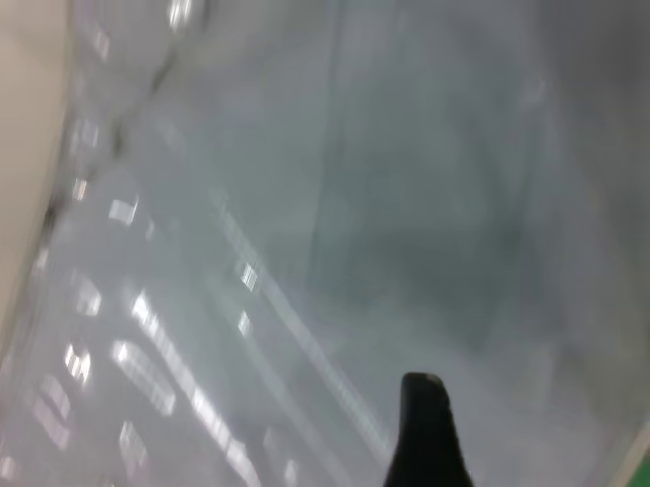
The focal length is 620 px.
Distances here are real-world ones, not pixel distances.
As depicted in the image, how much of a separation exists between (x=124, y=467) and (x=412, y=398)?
171 millimetres

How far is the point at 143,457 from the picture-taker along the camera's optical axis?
244 mm

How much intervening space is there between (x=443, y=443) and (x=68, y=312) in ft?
0.623

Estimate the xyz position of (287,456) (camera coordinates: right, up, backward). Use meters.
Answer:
(-0.012, -0.082, -0.246)

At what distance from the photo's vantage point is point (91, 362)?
245 millimetres

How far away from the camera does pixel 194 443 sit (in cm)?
24.5

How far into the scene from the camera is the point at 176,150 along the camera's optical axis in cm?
25.1

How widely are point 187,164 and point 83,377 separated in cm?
9.4

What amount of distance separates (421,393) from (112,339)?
0.545 feet

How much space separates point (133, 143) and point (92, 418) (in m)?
0.110

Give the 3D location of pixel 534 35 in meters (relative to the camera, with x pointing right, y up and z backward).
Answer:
(0.071, 0.071, -0.206)

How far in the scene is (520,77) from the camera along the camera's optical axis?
0.208 metres

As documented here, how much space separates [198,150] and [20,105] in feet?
0.243

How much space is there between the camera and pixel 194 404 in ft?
0.808

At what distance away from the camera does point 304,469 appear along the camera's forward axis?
245 mm

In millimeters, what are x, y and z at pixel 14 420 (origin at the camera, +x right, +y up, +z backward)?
(-118, -67, -242)

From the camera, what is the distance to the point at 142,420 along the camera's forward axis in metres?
0.245

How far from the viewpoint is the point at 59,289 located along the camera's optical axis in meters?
0.246
